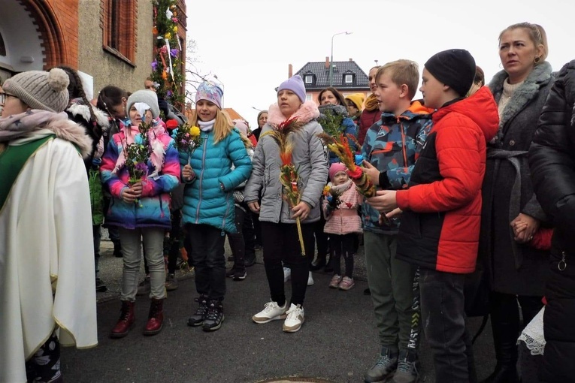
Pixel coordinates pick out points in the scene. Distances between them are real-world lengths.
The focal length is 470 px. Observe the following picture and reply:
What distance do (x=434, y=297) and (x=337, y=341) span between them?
4.99ft

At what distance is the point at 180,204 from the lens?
528cm

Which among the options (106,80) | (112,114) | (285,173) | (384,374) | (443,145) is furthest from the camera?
(106,80)

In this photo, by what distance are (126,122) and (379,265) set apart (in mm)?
2525

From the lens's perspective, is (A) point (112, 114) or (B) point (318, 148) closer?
(B) point (318, 148)

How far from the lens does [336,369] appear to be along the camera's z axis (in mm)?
3314

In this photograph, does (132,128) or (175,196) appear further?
(175,196)

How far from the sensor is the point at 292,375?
3230 mm

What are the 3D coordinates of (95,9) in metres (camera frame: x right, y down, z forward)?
(-4.76, -4.53, 11.59)

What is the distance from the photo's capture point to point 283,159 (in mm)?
4066

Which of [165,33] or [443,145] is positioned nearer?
[443,145]

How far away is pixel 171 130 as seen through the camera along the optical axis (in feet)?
15.6

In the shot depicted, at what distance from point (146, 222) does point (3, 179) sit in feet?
4.52

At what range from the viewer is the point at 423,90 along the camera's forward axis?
8.81 ft

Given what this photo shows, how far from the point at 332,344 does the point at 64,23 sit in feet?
31.9

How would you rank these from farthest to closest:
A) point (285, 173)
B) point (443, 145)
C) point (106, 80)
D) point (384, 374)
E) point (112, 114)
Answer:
point (106, 80)
point (112, 114)
point (285, 173)
point (384, 374)
point (443, 145)

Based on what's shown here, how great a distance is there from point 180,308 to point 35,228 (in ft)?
7.48

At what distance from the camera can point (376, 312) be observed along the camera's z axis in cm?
330

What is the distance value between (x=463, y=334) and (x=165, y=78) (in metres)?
4.35

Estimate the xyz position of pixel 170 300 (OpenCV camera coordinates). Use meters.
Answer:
(-1.23, 1.16, 4.94)

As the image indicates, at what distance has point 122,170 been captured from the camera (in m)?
4.02

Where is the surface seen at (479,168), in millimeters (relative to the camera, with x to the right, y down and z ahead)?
(1009, -120, 2445)

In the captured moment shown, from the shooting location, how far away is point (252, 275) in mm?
5984
